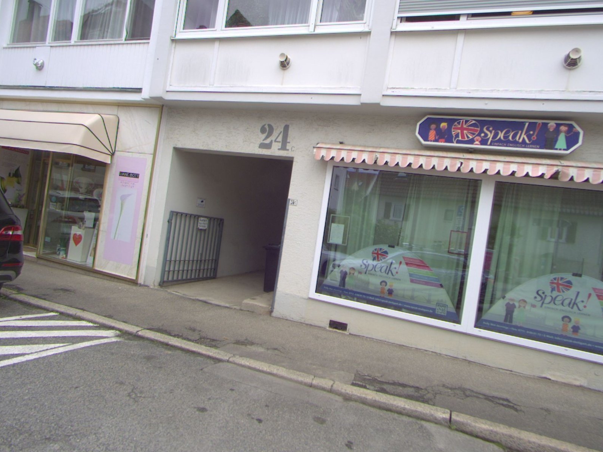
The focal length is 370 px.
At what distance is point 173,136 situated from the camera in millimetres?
7212

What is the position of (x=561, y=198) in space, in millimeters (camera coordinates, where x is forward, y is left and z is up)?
(4883, -3515, 361)

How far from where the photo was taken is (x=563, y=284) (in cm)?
470

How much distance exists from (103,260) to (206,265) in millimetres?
2029

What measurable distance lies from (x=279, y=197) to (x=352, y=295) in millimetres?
6183

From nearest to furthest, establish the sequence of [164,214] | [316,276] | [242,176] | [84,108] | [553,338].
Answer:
1. [553,338]
2. [316,276]
3. [164,214]
4. [84,108]
5. [242,176]

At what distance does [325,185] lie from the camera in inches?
236

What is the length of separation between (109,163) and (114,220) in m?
1.08

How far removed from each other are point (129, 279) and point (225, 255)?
251cm

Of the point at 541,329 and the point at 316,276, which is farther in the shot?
the point at 316,276

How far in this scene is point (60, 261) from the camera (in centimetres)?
797

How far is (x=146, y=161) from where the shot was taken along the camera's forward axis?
730cm

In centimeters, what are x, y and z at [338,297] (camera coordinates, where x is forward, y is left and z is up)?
(603, -61, -113)

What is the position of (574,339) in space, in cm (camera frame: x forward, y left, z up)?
(458, -350, -141)

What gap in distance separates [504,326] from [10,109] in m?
11.0

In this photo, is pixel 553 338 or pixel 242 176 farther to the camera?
pixel 242 176

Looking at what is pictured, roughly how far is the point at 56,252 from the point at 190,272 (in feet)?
11.0

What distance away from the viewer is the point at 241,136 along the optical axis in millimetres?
6640

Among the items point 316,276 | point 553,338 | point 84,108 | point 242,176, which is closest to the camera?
point 553,338

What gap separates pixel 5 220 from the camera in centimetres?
498

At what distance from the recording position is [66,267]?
7.94 m

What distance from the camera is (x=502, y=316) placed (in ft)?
16.2

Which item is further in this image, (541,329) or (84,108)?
(84,108)
